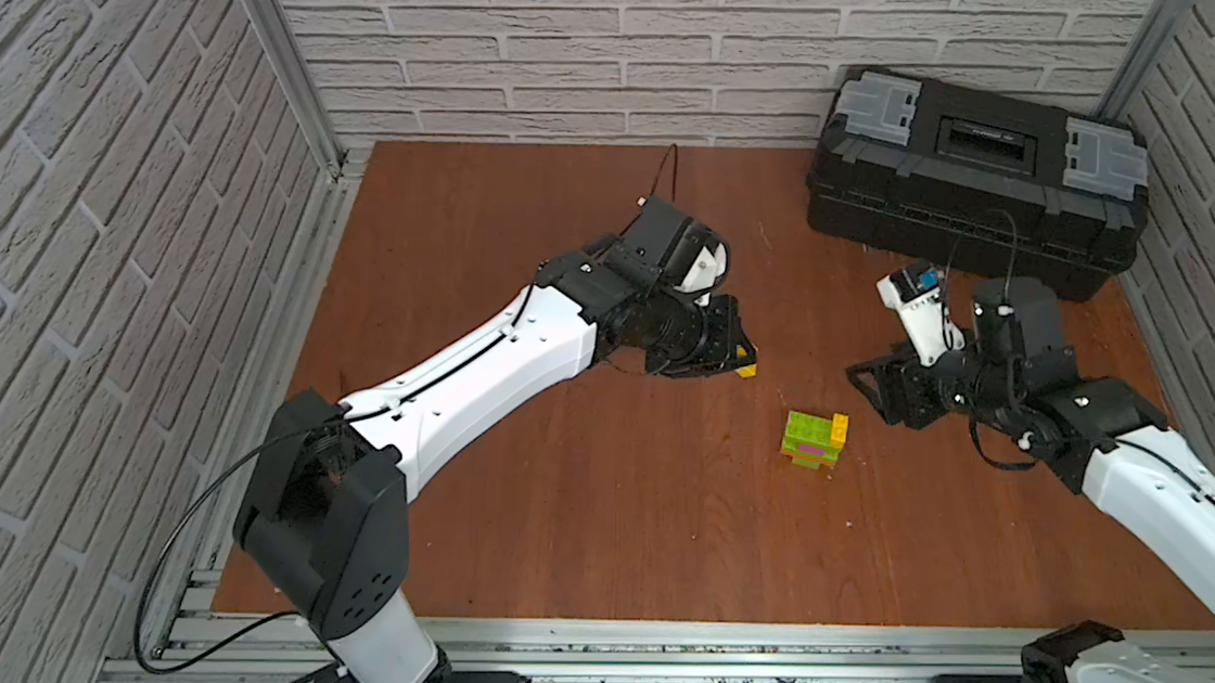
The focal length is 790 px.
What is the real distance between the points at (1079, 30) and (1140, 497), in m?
0.775
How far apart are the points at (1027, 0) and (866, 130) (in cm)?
29.4
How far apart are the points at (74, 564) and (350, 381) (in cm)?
32.2
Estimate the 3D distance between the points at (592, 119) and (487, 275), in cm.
29.6
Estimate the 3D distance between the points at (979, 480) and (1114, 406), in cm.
37.2
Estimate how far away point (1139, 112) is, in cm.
113.5
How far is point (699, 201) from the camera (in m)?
1.189
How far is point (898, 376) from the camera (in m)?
0.718
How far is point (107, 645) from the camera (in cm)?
78.5
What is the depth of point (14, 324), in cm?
65.7
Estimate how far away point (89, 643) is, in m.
0.758
